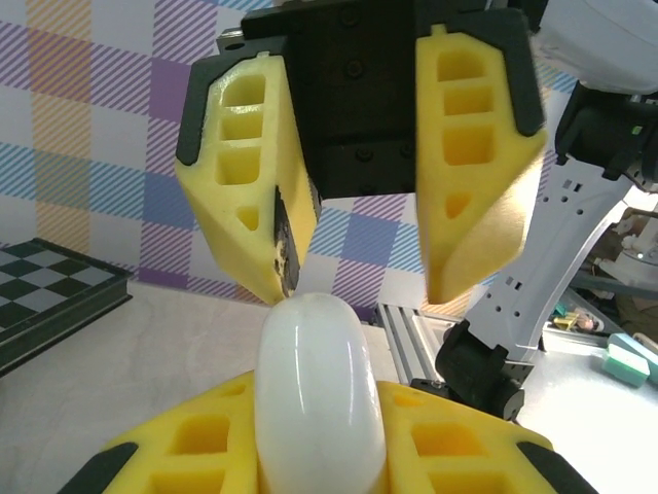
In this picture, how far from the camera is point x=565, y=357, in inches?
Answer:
29
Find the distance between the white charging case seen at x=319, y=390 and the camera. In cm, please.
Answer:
6
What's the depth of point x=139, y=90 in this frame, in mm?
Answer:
618
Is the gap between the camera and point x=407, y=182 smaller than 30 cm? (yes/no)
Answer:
Yes.
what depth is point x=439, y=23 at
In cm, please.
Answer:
10
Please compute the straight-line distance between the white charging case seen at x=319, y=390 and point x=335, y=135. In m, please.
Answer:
0.10
